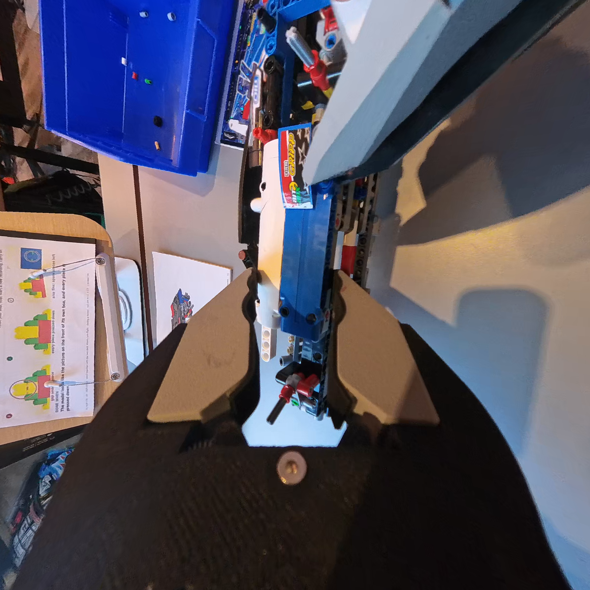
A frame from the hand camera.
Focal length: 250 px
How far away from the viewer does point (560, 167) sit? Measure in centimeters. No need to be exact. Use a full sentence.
From the viewpoint of this photo, point (560, 167) is 15cm away.
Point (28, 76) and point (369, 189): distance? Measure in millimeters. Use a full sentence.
The segment joining point (28, 76) and point (369, 189) has a length of 4824mm.
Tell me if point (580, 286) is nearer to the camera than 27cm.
yes
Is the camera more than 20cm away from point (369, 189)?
no
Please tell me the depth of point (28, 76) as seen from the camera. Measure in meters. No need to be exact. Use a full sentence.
The distance from the camera to point (28, 76) is 2.87m.
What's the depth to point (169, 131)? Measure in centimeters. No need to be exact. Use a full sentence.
The distance from the camera to point (169, 131) is 37cm.
